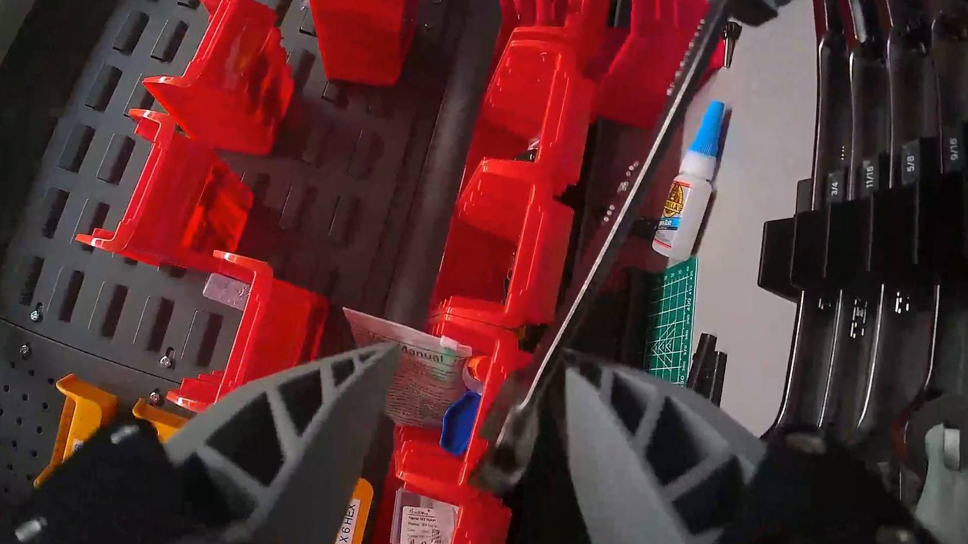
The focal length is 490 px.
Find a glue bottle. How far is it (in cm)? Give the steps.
Pixel: (692, 188)
Edges: (669, 258), (720, 101)
Size in pixels = sqrt((720 - 669)^2 + (258 - 101)^2) = 165 px
True size: about 11.1 cm
Distance from the camera = focal length * true size / size in pixels = 490 * 11.1 / 165 = 33.0 cm
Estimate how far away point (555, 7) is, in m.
0.376
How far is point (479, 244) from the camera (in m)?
0.464
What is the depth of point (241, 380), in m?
0.300
